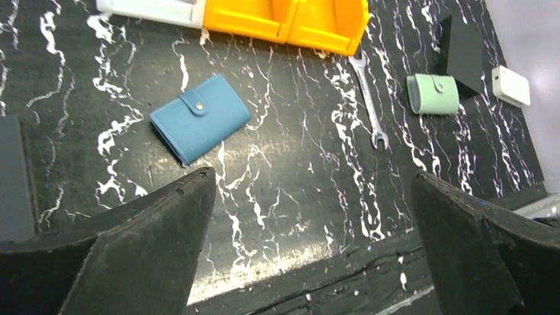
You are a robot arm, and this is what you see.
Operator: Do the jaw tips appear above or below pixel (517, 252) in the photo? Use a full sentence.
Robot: The jaw tips appear above pixel (517, 252) in the photo.
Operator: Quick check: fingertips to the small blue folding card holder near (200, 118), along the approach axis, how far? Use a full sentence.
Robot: Ignoring sideways offset, the small blue folding card holder is ahead of the fingertips along the approach axis by 19.4 cm.
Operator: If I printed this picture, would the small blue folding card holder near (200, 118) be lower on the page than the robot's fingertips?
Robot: No.
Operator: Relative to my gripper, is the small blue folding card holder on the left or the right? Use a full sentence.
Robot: Measured against the claw, the small blue folding card holder lies left.
